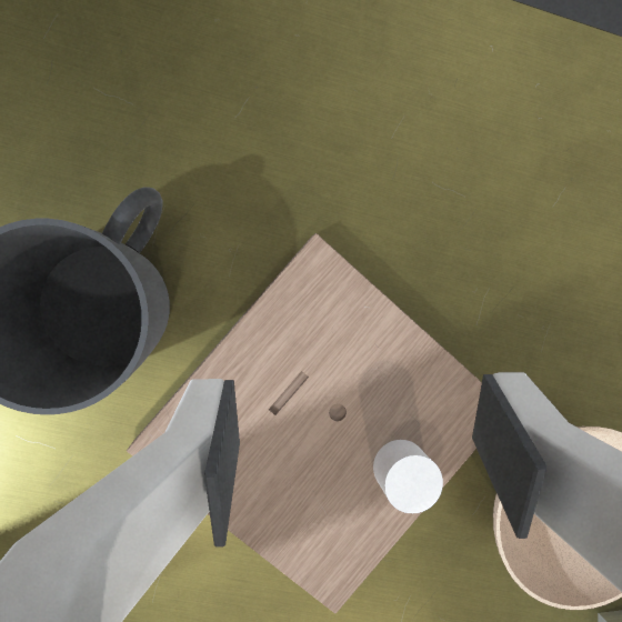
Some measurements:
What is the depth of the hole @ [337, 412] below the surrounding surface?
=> 4 mm
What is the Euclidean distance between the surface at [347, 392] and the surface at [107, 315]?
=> 164 mm
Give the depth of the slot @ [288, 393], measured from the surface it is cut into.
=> 5 mm
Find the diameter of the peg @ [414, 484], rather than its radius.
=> 36 mm
